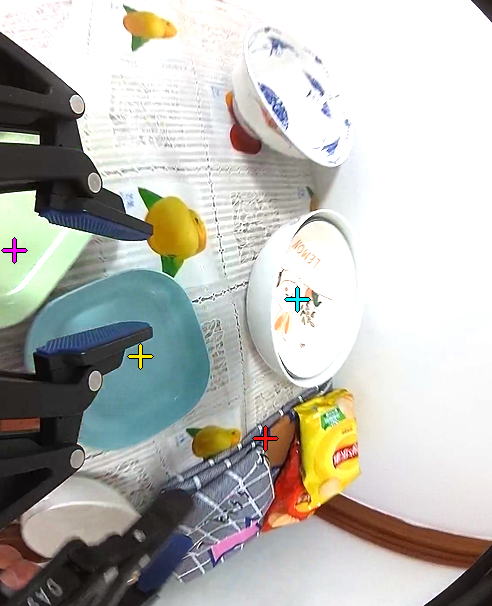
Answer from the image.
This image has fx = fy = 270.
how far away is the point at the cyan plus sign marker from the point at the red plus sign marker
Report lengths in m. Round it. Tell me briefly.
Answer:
Looks like 0.19 meters.
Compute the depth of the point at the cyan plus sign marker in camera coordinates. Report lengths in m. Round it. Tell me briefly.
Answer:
Roughly 0.33 meters from the viewpoint.
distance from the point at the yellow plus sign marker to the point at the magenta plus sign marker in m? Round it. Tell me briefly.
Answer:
Just about 0.13 meters.
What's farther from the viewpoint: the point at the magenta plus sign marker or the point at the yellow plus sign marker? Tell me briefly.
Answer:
The more distant is the point at the yellow plus sign marker.
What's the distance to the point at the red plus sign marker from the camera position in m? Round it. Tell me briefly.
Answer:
The depth is 0.33 meters.
